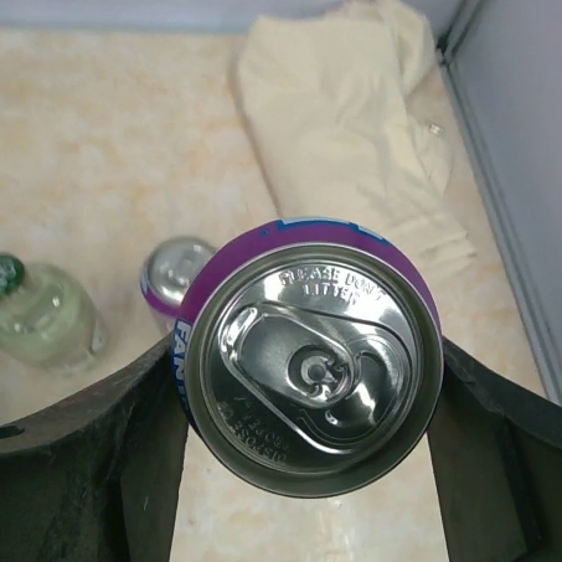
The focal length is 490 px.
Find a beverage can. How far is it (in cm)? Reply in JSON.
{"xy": [309, 354], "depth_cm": 10.5}
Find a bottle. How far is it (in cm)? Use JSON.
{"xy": [36, 313], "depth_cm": 29.6}
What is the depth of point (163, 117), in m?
0.53
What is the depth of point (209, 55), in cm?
56.9
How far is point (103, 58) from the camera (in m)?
0.54
